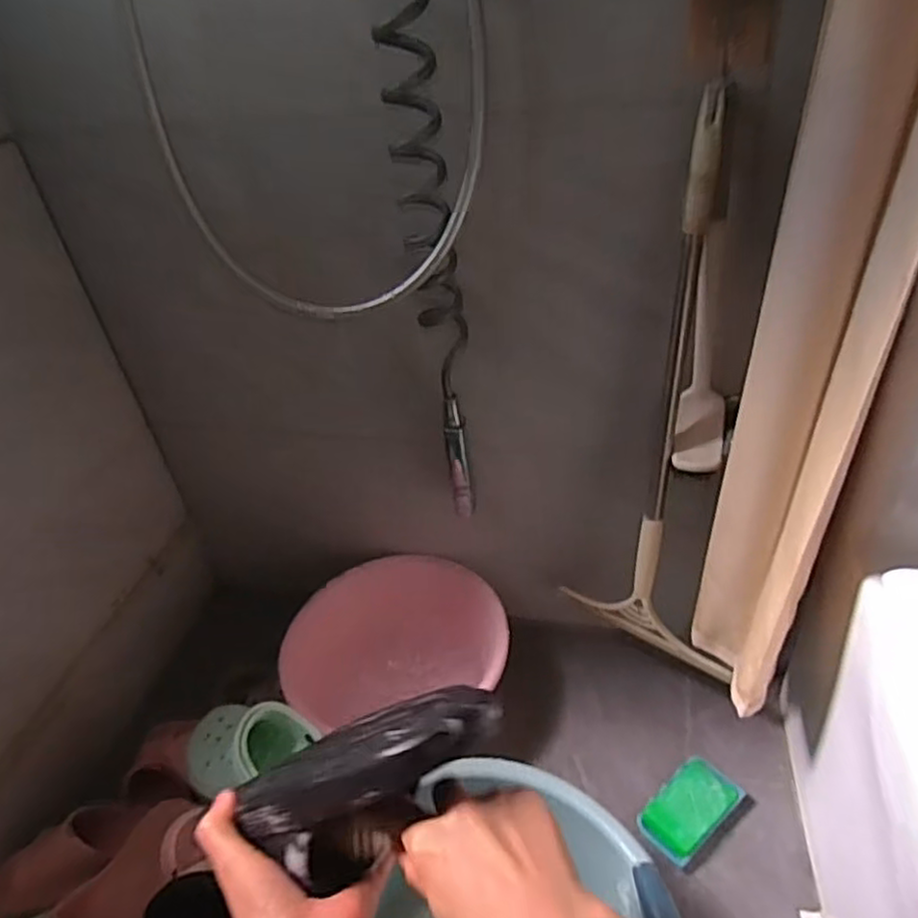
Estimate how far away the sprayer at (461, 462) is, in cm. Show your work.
Opposite edges: (449, 396), (466, 516)
True size ≈ 15.3 cm
Apparent size = √((466 - 449)² + (516 - 396)²) = 121 px
Focal length ≈ 700 px
Distance from the camera = focal length · true size / apparent size = 700 · 15.3 / 121 = 88.5 cm
